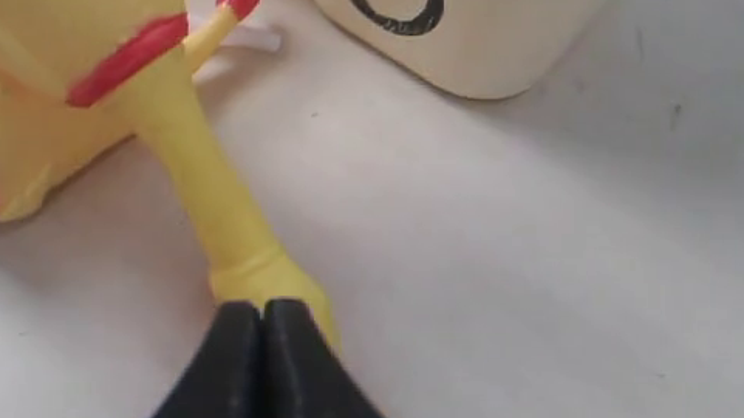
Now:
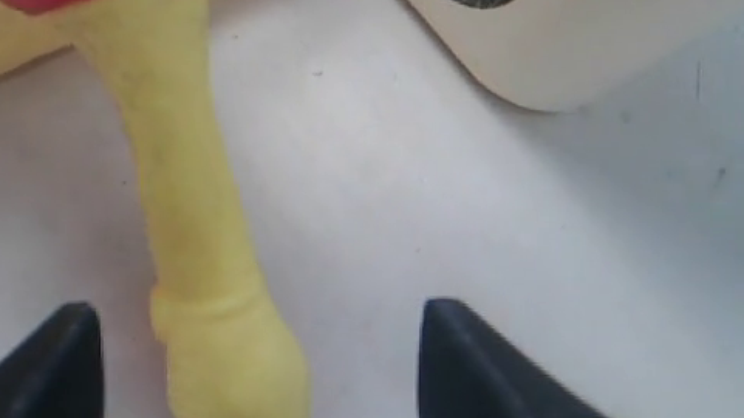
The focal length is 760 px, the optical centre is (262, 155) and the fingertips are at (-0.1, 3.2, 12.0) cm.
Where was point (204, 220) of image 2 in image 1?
[225, 209]
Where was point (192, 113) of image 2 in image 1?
[198, 140]
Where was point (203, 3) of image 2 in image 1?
[188, 74]
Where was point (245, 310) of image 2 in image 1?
[269, 263]
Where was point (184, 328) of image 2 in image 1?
[232, 284]
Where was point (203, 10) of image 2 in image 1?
[189, 77]
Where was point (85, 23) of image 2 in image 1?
[118, 103]
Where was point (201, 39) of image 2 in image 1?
[194, 95]
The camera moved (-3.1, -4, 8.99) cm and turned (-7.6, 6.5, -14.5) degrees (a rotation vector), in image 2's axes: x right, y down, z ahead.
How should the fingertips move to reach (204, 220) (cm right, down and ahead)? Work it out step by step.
In image 1: (225, 209)
Lens distortion: small
With the camera's turn undone = (225, 209) rotated by (7.6, -6.5, 14.5) degrees = (139, 87)
Disparity in y = 87 - 220 = -133 px
Pixels from centre = 87 - 155 = -68 px
Depth = (focal length * move down - pixels from centre * move ahead) / disparity = (760 * (-4) - (-68) * 8.99) / (-133) = (-3040 - (-611.32)) / (-133) = -2428.68 / (-133) = 18.3 cm
Right of the camera = (x - centre x) * depth / focal length = (204 - 262) * 18.3 / 760 = -1.4 cm
Down from the camera = (y - centre y) * depth / focal length = (220 - 155) * 18.3 / 760 = 1.6 cm
Offset = (right, down, depth) - fingertips = (-1.4, 1.6, 18.3) - (-0.1, 3.2, 12.0) = (-1.3, -1.6, 6.3) cm
Would the fingertips close on that exact spot? no
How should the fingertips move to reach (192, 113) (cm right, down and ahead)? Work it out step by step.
In image 1: (198, 140)
Lens distortion: small
With the camera's turn undone = (198, 140) rotated by (7.6, -6.5, 14.5) degrees = (128, 11)
Disparity in y = 11 - 113 = -102 px
Pixels from centre = 11 - 155 = -144 px
Depth = (focal length * move down - pixels from centre * move ahead) / disparity = (760 * (-4) - (-144) * 8.99) / (-102) = (-3040 - (-1294.56)) / (-102) = -1745.44 / (-102) = 17.1 cm
Right of the camera = (x - centre x) * depth / focal length = (192 - 262) * 17.1 / 760 = -1.6 cm
Down from the camera = (y - centre y) * depth / focal length = (113 - 155) * 17.1 / 760 = -0.9 cm
Offset = (right, down, depth) - fingertips = (-1.6, -0.9, 17.1) - (-0.1, 3.2, 12.0) = (-1.5, -4.1, 5.1) cm
Would the fingertips close on that exact spot? no
